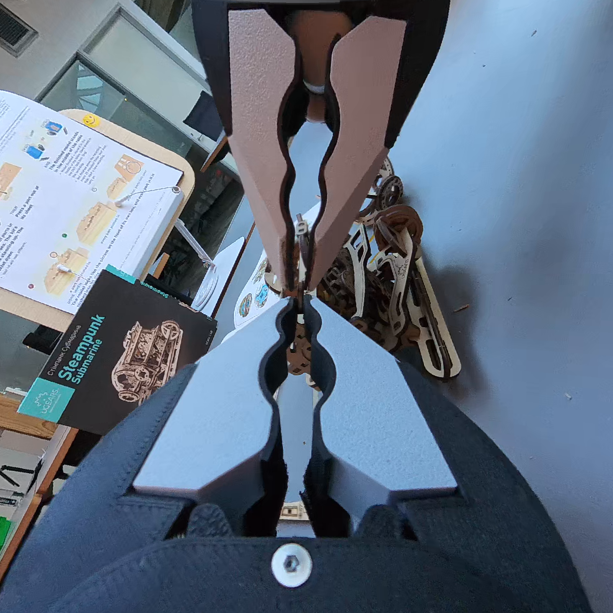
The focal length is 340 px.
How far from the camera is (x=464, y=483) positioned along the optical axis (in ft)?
0.207

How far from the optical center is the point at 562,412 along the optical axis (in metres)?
0.130

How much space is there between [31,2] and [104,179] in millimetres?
5318

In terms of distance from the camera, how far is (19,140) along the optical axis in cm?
51.8

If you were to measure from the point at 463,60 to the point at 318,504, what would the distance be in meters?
0.389

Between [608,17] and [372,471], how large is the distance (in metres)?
0.302

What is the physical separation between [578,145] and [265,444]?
223 millimetres

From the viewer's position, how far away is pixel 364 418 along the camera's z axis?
0.252 ft

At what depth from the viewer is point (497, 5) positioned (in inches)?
12.82

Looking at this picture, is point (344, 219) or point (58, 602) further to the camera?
point (344, 219)

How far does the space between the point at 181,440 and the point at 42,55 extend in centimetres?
550.7

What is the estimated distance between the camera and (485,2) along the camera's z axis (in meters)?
0.348

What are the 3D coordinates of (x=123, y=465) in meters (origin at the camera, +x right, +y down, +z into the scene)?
(-0.037, 0.033, 0.066)

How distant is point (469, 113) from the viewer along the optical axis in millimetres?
278

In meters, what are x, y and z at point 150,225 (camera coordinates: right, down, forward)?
(-0.243, -0.122, 0.535)

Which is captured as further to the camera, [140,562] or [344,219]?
[344,219]

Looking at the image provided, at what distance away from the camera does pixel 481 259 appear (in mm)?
198

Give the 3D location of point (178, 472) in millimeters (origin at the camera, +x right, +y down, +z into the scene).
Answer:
(-26, 34, 65)

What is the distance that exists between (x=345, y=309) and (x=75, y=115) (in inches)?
24.66

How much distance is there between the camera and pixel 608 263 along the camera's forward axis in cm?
14.5
